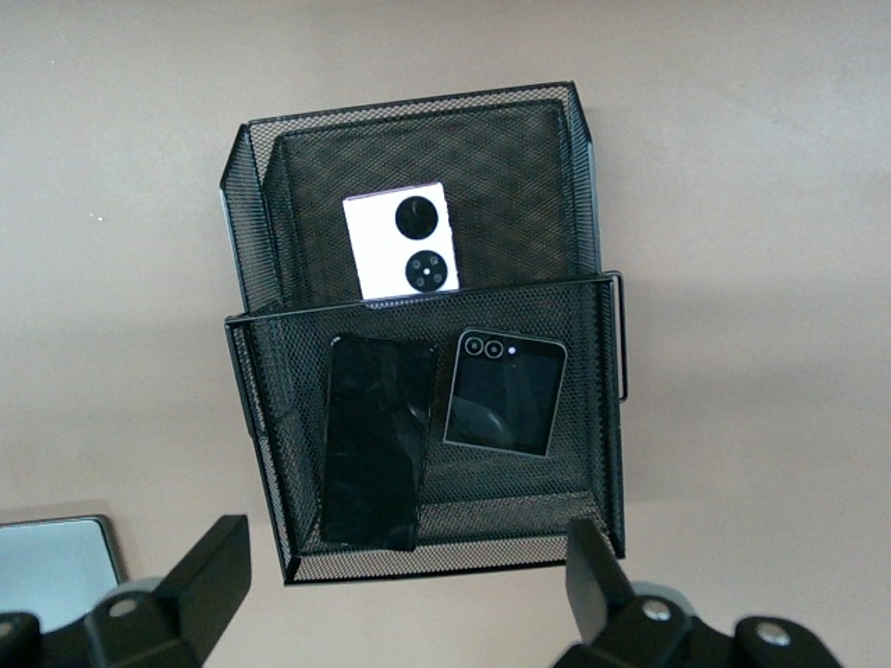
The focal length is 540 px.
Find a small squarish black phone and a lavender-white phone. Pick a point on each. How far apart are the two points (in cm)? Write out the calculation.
Small squarish black phone: pixel (503, 395), depth ≈ 36.0 cm
Lavender-white phone: pixel (401, 240), depth ≈ 39.4 cm
Offset in the image plane ≈ 13.1 cm
Depth offset = 39.4 - 36.0 = 3.4 cm
Distance = √(offset in the image plane² + depth offset²) = √(13.1² + 3.4²) = 13.5 cm
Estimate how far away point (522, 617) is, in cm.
55.9
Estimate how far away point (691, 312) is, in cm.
48.6
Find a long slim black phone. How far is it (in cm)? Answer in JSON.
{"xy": [375, 441], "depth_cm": 37.3}
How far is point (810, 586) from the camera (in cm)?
54.2
